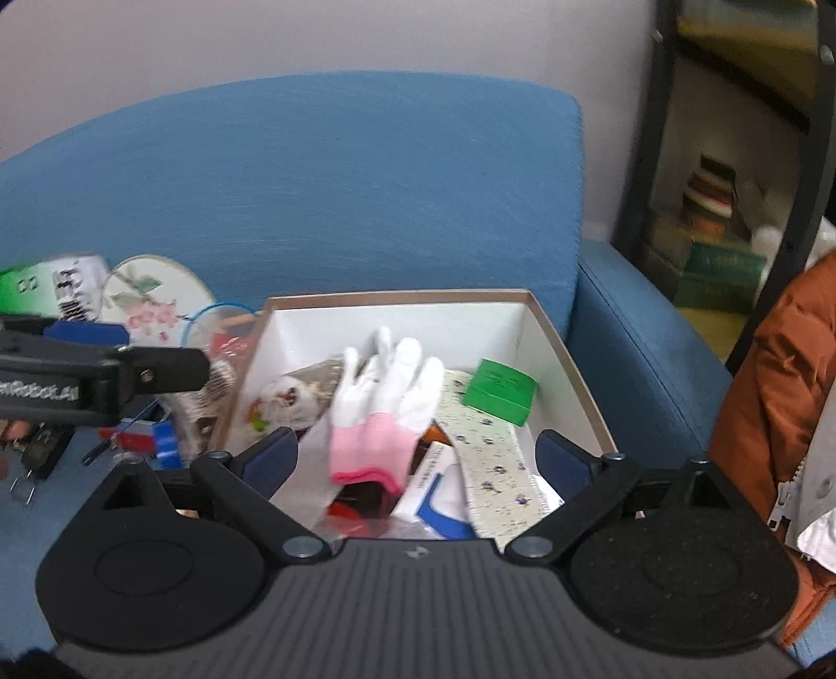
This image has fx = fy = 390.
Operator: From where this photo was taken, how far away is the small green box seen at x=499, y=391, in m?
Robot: roughly 0.333 m
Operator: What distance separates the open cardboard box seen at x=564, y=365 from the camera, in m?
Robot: roughly 0.307 m
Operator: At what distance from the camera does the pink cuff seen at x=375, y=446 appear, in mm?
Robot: roughly 272 mm
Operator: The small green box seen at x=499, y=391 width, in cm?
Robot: roughly 5.9 cm
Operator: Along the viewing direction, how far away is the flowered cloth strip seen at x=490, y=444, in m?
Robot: roughly 0.296 m
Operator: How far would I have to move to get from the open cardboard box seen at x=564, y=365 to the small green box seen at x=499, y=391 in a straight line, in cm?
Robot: roughly 6.1 cm
